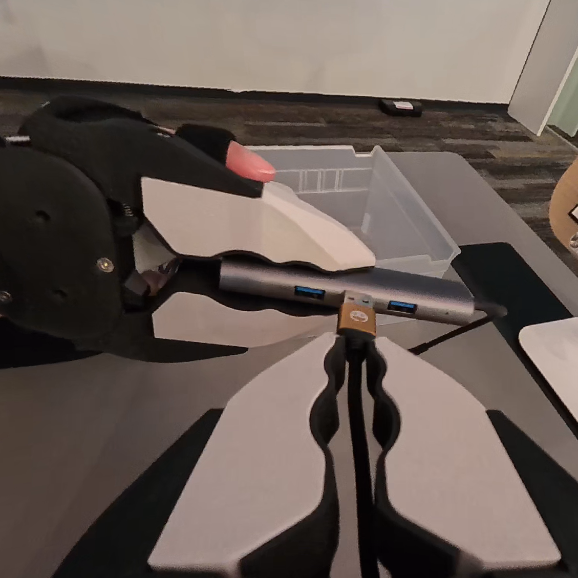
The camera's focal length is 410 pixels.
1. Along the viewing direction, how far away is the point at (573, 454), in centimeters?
32.8 centimeters
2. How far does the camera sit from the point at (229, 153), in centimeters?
18.4 centimeters
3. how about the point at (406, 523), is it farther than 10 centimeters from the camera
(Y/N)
N
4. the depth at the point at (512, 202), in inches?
87.0 inches
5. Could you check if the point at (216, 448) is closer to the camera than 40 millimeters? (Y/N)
N
